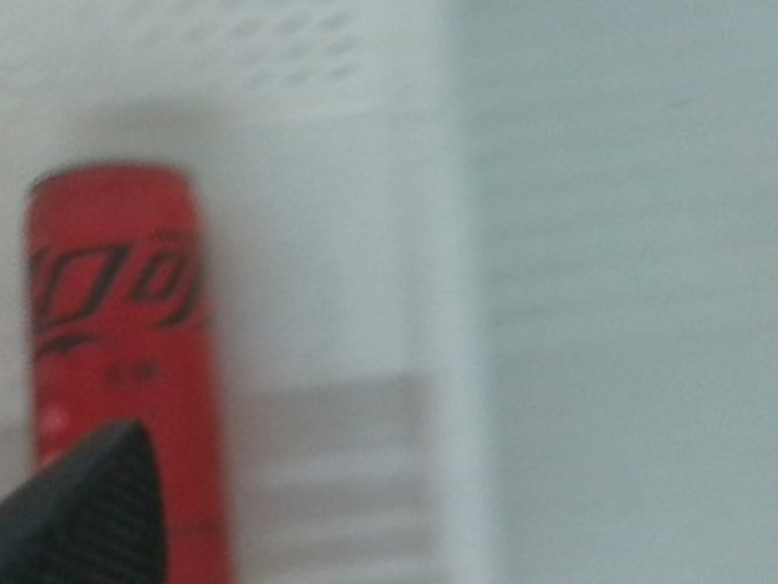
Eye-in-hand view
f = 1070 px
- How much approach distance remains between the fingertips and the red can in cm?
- 16.7 cm from the fingertips.
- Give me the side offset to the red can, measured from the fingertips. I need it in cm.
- Something like 9.6 cm left.
